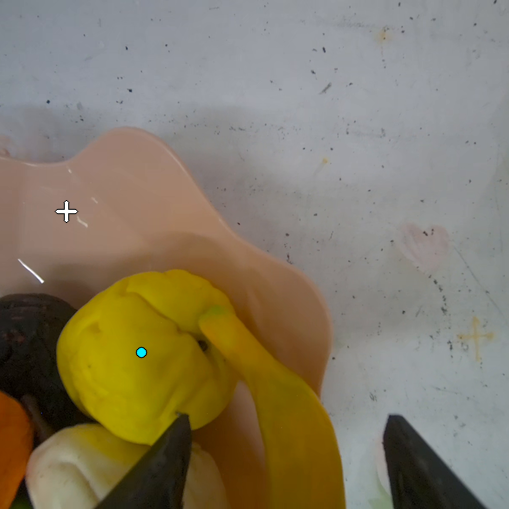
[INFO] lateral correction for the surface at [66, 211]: left
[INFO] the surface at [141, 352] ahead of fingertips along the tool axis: 1.4 cm
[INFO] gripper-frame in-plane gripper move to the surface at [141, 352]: 4.9 cm left and 2.0 cm up
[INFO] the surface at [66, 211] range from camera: 14.1 cm
